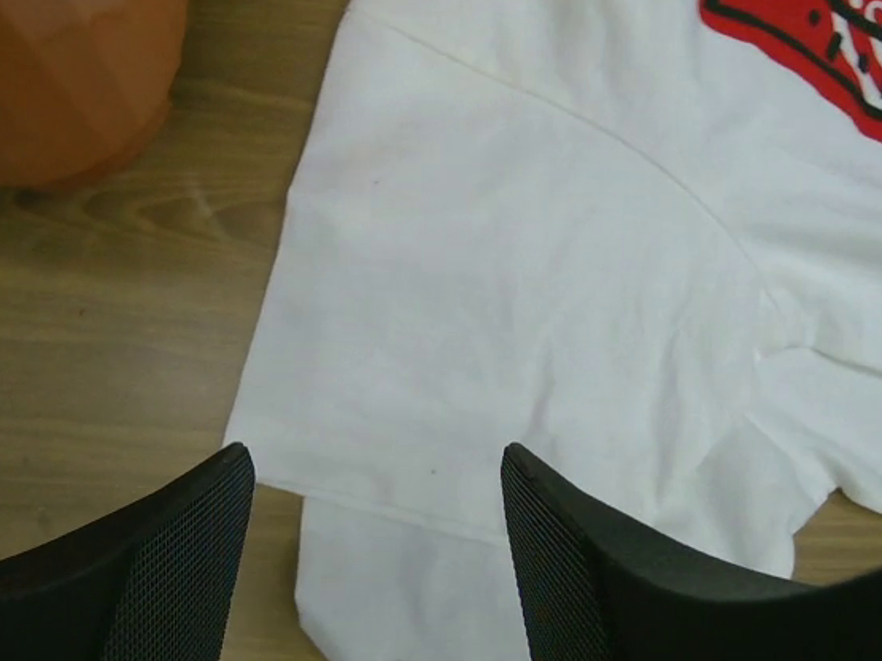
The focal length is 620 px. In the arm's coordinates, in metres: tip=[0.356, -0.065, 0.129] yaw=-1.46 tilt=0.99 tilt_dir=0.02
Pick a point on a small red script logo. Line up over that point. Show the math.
Small red script logo: pixel (838, 40)
Spot straight below the gripper: (352, 456)
Error right in the picture ≈ 0.234 m
Error up in the picture ≈ 0.198 m
Picture right, in the arm's axes = (cos(yaw), sin(yaw)) = (cos(-1.46), sin(-1.46)) = (0.111, -0.994)
Picture up, in the arm's axes = (-sin(yaw), cos(yaw)) = (0.994, 0.111)
Move = error right · picture right + error up · picture up = 0.234 · (0.111, -0.994) + 0.198 · (0.994, 0.111) = (0.223, -0.211) m
New position = tip + move = (0.356, -0.065) + (0.223, -0.211) = (0.579, -0.276) m
Distance to move = √(0.223² + (-0.211)²) = 0.307 m
Lined up before moving (within 0.02 m)? 0.307 ≥ 0.02, so no
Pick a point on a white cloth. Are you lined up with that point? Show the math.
White cloth: pixel (588, 234)
Spot straight below the gripper: (352, 456)
Error right in the picture ≈ 0.107 m
Error up in the picture ≈ 0.099 m
Picture right, in the arm's axes = (cos(yaw), sin(yaw)) = (cos(-1.46), sin(-1.46)) = (0.111, -0.994)
Picture up, in the arm's axes = (-sin(yaw), cos(yaw)) = (0.994, 0.111)
Move = error right · picture right + error up · picture up = 0.107 · (0.111, -0.994) + 0.099 · (0.994, 0.111) = (0.110, -0.095) m
New position = tip + move = (0.356, -0.065) + (0.110, -0.095) = (0.466, -0.160) m
Distance to move = √(0.110² + (-0.095)²) = 0.145 m
Lined up (within 0.02 m)? 0.145 ≥ 0.02, so no
